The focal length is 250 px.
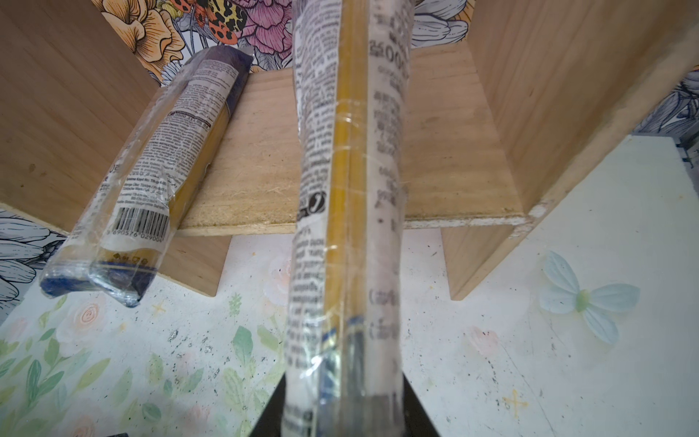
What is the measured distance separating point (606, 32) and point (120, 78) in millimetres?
399

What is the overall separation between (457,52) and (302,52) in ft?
0.739

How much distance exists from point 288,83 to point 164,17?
418mm

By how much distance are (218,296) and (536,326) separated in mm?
467

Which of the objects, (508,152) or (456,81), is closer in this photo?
(508,152)

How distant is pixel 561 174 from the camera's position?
0.127 metres

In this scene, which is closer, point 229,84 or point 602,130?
point 602,130

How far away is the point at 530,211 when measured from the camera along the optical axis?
0.511ft

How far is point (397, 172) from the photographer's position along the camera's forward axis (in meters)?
0.078

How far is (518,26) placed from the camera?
0.159 metres

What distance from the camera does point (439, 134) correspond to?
0.664ft

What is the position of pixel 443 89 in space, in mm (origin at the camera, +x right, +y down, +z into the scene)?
(94, -123, 227)

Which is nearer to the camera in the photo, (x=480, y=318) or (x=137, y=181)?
(x=137, y=181)

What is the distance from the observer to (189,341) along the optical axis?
15.05 inches

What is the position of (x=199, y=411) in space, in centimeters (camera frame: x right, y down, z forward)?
(-19.7, 23.2, 33.6)

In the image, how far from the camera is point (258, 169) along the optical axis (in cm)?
21.9

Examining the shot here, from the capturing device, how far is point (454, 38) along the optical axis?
0.386 meters

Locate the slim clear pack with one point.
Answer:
(342, 181)
